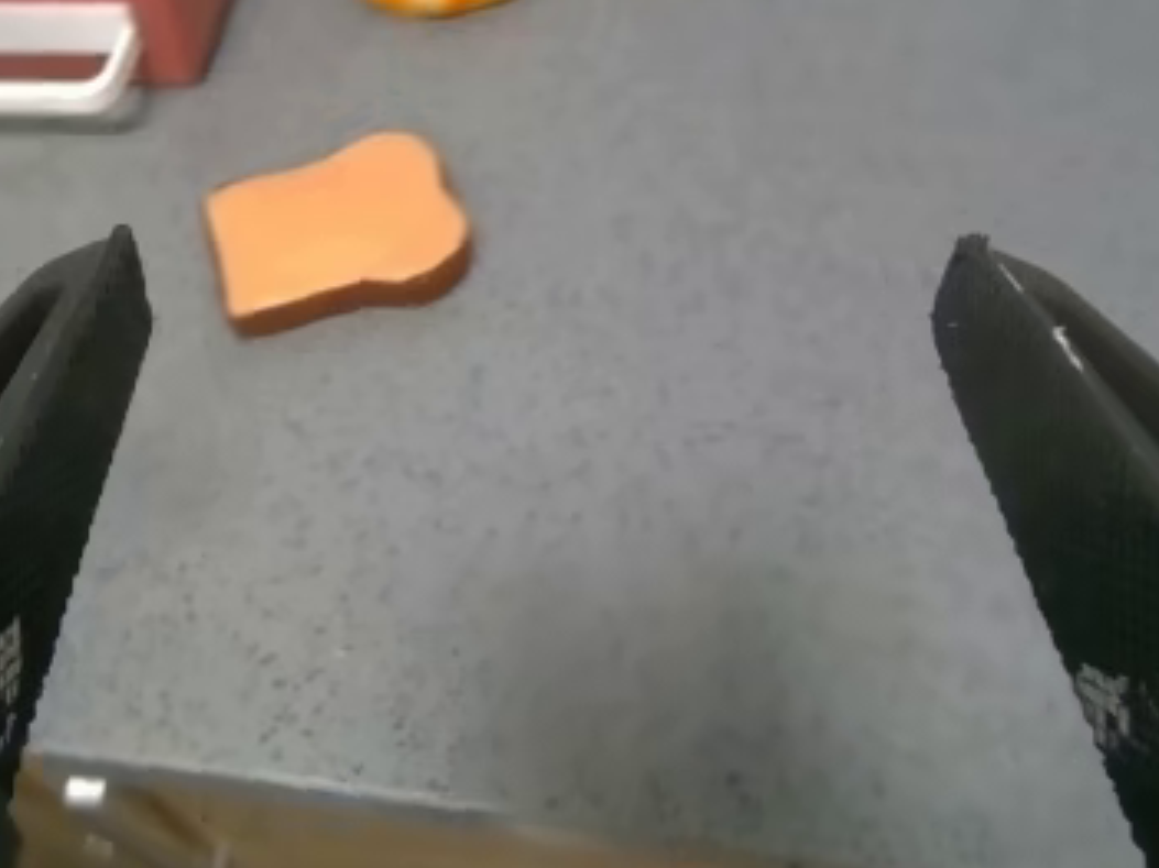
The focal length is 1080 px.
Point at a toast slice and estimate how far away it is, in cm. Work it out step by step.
Position in the image: (345, 235)
Opposite edges: (215, 256), (461, 205)
Apparent span = √((461 - 215)² + (256 - 205)²) = 251 px
True span ≈ 11.7 cm
Depth = focal length · true span / apparent span = 1080 · 11.7 / 251 = 50.3 cm
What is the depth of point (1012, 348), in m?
0.105
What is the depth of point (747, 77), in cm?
57.8
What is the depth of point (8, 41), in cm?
57.9
